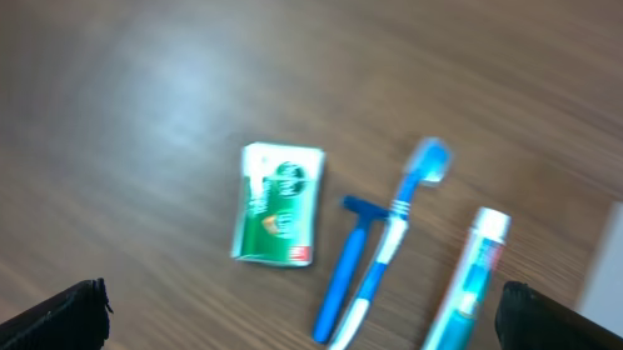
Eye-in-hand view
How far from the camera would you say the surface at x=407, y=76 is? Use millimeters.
~347 mm

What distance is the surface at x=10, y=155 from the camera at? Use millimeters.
~327 mm

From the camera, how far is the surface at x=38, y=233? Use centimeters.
~32.1 cm

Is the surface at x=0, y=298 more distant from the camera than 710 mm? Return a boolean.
false

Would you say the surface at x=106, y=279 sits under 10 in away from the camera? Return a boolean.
false

